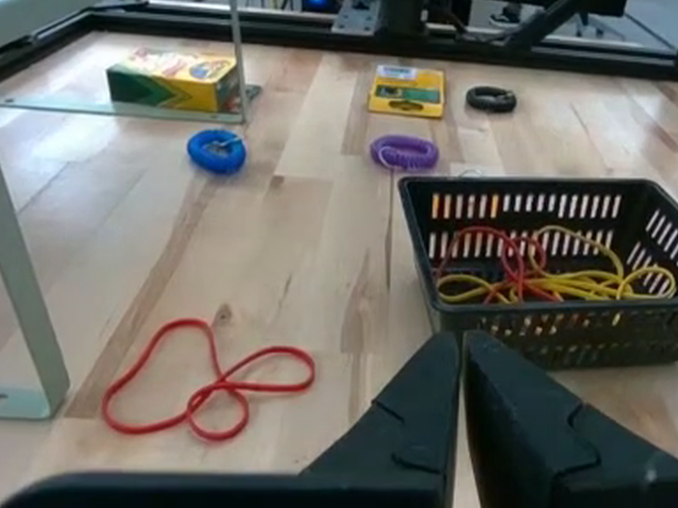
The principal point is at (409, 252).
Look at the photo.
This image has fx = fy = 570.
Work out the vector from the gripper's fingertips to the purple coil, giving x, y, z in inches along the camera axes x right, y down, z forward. (-0.5, -3.9, 14.0)
